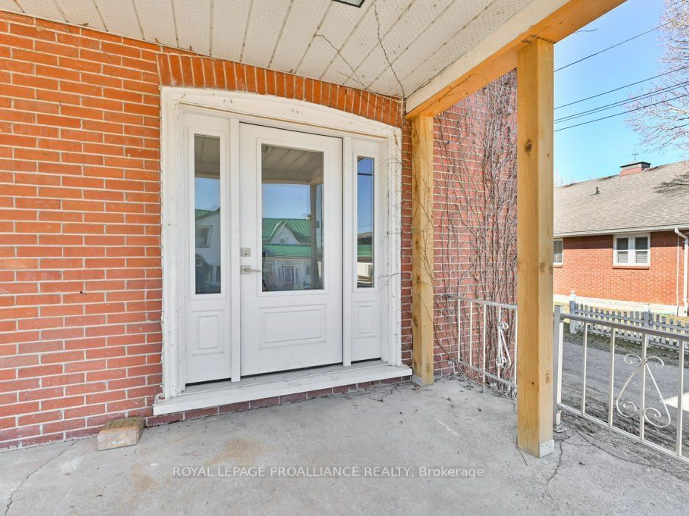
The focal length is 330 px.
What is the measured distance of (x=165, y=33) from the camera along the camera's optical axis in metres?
1.97

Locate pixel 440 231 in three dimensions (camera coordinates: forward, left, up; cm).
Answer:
(310, -88, 25)

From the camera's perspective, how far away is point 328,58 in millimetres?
2264

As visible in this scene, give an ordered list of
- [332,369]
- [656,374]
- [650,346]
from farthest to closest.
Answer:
[650,346] > [656,374] > [332,369]

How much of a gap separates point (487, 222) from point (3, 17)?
386 cm

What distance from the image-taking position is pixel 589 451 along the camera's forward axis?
78.2 inches

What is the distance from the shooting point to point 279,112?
2422 mm

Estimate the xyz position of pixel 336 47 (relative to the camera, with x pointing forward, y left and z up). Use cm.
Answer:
(215, 6, 138)

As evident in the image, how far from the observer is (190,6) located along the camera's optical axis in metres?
1.75

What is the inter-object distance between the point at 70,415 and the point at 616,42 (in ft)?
41.2

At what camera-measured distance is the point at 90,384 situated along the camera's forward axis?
197cm

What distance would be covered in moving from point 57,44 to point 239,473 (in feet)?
8.82

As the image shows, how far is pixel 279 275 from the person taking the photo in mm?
2605

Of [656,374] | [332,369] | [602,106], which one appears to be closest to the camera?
[332,369]

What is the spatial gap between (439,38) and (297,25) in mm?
885

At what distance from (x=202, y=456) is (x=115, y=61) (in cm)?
247

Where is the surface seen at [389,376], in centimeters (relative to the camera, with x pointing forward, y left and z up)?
(277, -36, -99)

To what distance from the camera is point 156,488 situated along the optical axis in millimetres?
1559

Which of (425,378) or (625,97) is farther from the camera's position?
(625,97)

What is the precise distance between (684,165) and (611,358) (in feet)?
44.8

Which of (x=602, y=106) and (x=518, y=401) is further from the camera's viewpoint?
(x=602, y=106)

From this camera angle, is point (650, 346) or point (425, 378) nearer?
point (425, 378)

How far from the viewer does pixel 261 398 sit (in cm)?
231
